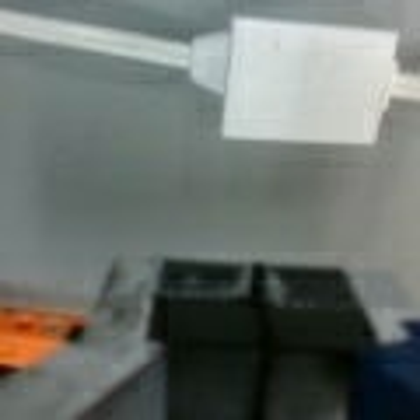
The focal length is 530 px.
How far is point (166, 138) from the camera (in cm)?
17.4
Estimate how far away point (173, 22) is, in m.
0.157
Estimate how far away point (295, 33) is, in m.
0.134
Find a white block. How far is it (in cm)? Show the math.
Pixel: (288, 82)
Edge pixels: (227, 77), (391, 92)
Size in the image = √((391 - 227)² + (92 - 77)²) = 165 px
Actual size ≈ 4.5 cm
Distance from the camera = focal length · actual size / size in the image = 530 · 4.5 / 165 = 14.5 cm
